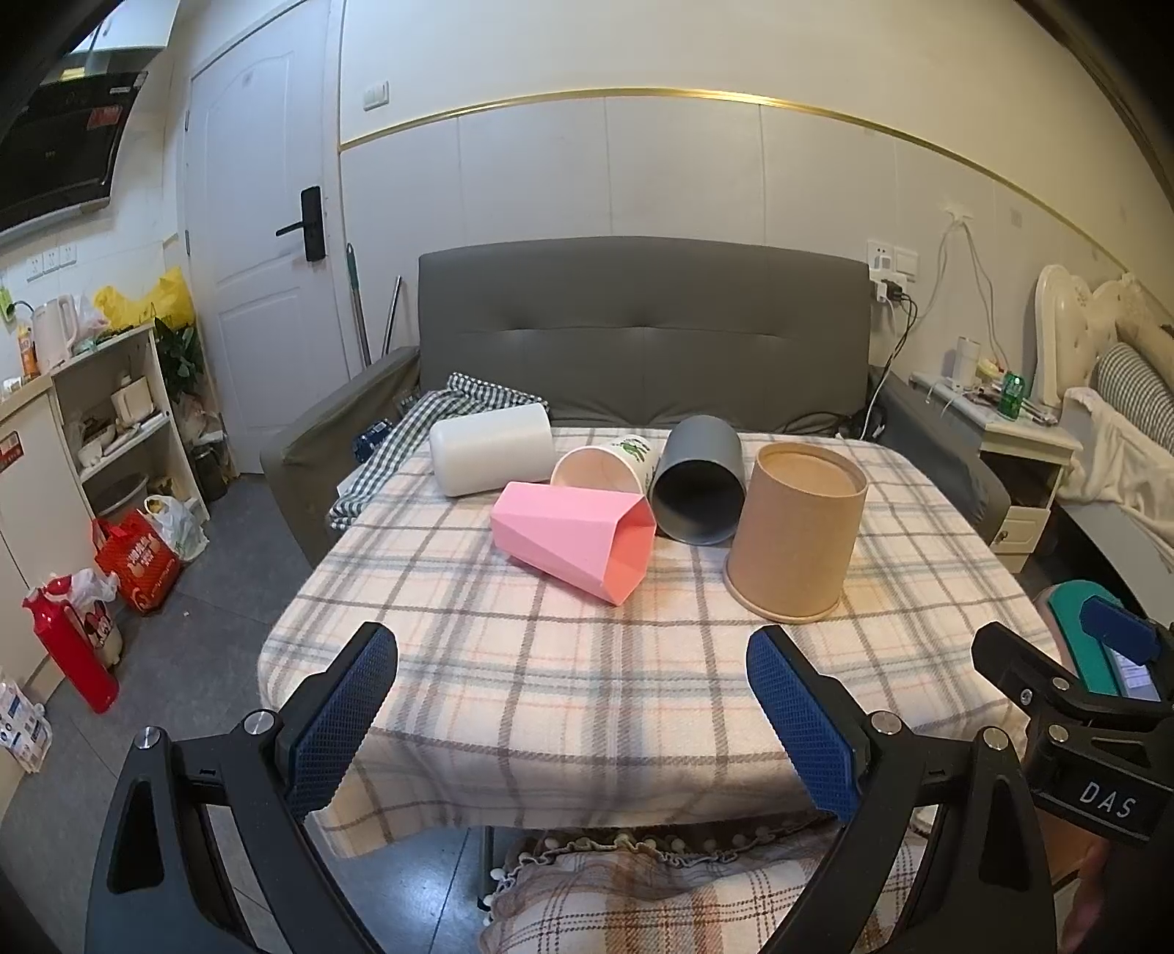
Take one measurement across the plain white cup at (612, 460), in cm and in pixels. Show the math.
Physical size ≈ 6.6 cm
Opposite edges: (563, 456), (655, 465)
Apparent size = √((655 - 563)² + (465 - 456)²) = 92 px
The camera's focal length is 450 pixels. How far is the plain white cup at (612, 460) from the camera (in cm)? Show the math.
Depth = focal length × physical size / apparent size = 450 × 6.6 / 92 = 32.3 cm
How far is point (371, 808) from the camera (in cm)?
22.0
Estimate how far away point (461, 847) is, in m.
0.54
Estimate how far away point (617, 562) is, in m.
0.28
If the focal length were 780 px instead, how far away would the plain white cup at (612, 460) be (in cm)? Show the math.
Depth = focal length × physical size / apparent size = 780 × 6.6 / 92 = 56.0 cm
